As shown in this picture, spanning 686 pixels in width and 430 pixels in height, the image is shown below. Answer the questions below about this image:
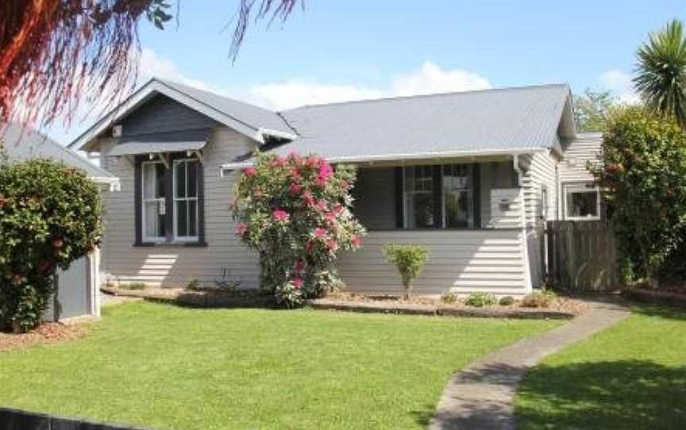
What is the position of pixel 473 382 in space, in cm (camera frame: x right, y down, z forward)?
(143, 184, 859)

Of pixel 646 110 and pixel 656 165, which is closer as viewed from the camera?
pixel 656 165

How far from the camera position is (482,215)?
1738cm

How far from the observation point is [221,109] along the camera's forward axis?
18391 millimetres

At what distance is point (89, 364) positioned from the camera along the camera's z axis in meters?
9.99

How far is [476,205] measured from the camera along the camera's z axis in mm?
17297

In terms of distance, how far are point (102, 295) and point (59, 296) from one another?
443cm

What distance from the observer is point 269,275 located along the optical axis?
618 inches

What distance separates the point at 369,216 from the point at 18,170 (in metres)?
8.83

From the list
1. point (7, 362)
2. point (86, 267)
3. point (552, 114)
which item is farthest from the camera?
point (552, 114)

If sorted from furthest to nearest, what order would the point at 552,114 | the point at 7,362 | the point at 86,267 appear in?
the point at 552,114 → the point at 86,267 → the point at 7,362

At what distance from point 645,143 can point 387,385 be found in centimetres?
980

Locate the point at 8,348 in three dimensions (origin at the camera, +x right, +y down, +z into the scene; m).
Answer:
(-4.75, 1.90, 11.16)

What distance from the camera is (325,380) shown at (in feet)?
28.6

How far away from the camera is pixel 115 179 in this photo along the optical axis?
51.6 feet

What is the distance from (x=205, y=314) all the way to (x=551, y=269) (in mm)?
8219

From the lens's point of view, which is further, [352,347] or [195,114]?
[195,114]

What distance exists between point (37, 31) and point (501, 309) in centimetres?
1259

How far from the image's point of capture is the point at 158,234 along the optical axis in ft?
64.4

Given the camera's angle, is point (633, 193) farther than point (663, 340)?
Yes

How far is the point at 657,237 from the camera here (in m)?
16.1

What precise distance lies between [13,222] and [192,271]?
757 cm

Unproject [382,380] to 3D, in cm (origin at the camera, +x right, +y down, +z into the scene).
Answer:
(43, 183, 867)
